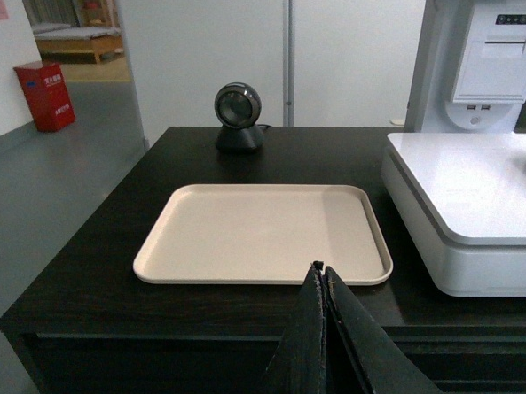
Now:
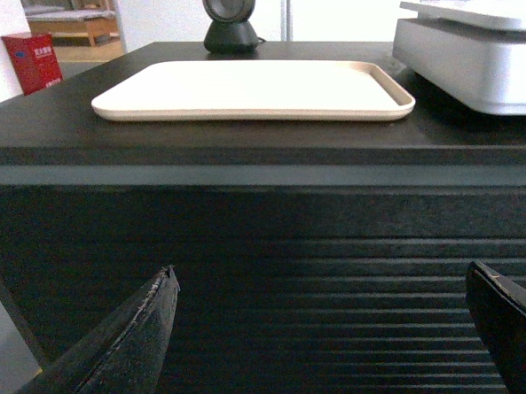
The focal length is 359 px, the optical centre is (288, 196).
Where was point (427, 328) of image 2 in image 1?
out of view
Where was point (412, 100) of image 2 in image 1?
[391, 265]
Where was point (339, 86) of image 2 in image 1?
[333, 222]
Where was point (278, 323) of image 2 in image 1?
out of view
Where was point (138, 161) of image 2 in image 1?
[174, 331]
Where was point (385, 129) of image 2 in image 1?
[368, 297]
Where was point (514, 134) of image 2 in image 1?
[469, 306]
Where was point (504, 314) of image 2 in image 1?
on the gripper
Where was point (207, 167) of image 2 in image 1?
[227, 336]
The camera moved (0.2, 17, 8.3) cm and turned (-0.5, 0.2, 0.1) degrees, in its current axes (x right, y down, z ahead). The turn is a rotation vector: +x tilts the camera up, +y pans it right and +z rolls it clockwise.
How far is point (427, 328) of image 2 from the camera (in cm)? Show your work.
Same point in image 1: out of view, so can't triangulate
Estimated depth: about 37.9 cm
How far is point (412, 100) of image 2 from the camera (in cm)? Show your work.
Same point in image 1: (391, 265)
Lens distortion: small
With the camera's turn undone = (391, 265) rotated by (0.5, -0.2, -0.1) degrees = (390, 262)
Parallax in y = 262 - 100 = 162 px
Pixels from centre = 262 - 196 = 66 px
Depth = (focal length * move down - pixels from centre * move ahead) / parallax = (359 * 17 - 66 * 8.3) / 162 = (6103 - 547.8) / 162 = 5555.2 / 162 = 34.3 cm
